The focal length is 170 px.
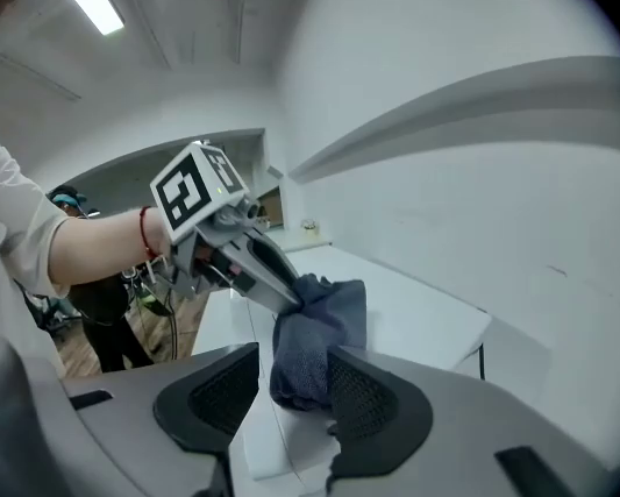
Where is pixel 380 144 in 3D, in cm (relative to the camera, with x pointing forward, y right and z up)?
(85.4, 38.8, 55.3)

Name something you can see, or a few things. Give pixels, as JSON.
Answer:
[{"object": "cloth", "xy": [312, 348]}]

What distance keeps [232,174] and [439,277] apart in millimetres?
847

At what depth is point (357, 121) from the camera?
30.03 inches

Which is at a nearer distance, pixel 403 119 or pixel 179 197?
pixel 179 197

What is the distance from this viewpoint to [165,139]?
4.773ft

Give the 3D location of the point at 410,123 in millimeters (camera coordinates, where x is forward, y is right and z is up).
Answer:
(656, 457, 554)

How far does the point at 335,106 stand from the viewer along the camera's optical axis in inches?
34.80

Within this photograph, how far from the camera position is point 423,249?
2.448 feet

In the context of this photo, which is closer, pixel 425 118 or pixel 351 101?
pixel 425 118

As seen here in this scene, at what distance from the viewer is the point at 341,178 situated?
127.8 centimetres

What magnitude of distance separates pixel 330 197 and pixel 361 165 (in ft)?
1.531

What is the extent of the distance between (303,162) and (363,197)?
751 mm

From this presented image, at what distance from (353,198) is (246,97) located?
1.946 m

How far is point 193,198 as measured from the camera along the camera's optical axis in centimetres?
12.3

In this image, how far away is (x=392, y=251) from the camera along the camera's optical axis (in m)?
0.943

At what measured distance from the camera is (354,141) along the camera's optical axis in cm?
101.0

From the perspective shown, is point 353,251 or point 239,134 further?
point 239,134
